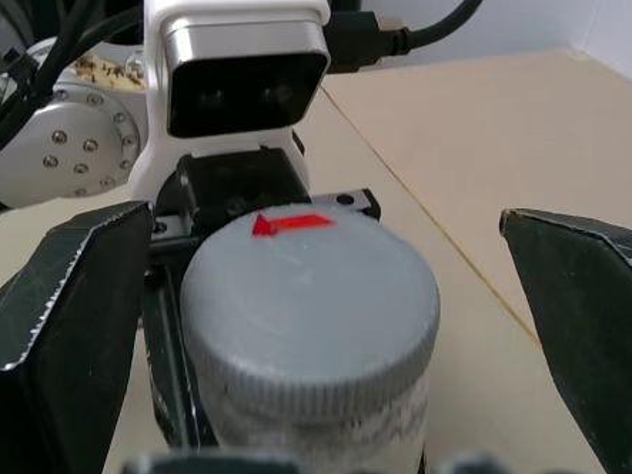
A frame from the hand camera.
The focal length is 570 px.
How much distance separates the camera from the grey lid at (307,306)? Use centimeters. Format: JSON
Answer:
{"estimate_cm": 9.2}
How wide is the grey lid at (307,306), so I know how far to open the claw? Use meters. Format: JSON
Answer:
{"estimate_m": 0.043}
